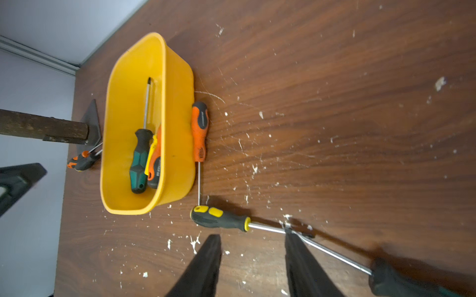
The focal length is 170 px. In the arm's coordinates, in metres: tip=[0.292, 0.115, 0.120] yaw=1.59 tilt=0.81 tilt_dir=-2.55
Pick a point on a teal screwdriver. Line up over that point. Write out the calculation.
Teal screwdriver: pixel (144, 134)
Spot straight below the gripper: (294, 215)
Error right in the image ≈ -0.266 m
Error up in the image ≈ 0.116 m
Image right, in the arm's axes = (cos(yaw), sin(yaw)) = (cos(1.59), sin(1.59)) = (-0.019, 1.000)
Image up, in the arm's axes = (-sin(yaw), cos(yaw)) = (-1.000, -0.019)
Move = error right * image right + error up * image up = -0.266 * (-0.019, 1.000) + 0.116 * (-1.000, -0.019) = (-0.111, -0.268) m
Target = tip + move = (0.292, 0.115) + (-0.111, -0.268) = (0.181, -0.153) m
Length of the move = sqrt((-0.111)^2 + (-0.268)^2) = 0.290 m
Lined up before moving (within 0.02 m)? 0.290 >= 0.02, so no
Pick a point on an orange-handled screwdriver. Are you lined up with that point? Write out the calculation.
Orange-handled screwdriver: pixel (200, 121)
Spot straight below the gripper: (294, 215)
Error right in the image ≈ -0.126 m
Error up in the image ≈ 0.118 m
Image right, in the arm's axes = (cos(yaw), sin(yaw)) = (cos(1.59), sin(1.59)) = (-0.019, 1.000)
Image up, in the arm's axes = (-sin(yaw), cos(yaw)) = (-1.000, -0.019)
Move = error right * image right + error up * image up = -0.126 * (-0.019, 1.000) + 0.118 * (-1.000, -0.019) = (-0.116, -0.128) m
Target = tip + move = (0.292, 0.115) + (-0.116, -0.128) = (0.176, -0.013) m
Length of the move = sqrt((-0.116)^2 + (-0.128)^2) = 0.173 m
Lined up (within 0.02 m)? 0.173 >= 0.02, so no
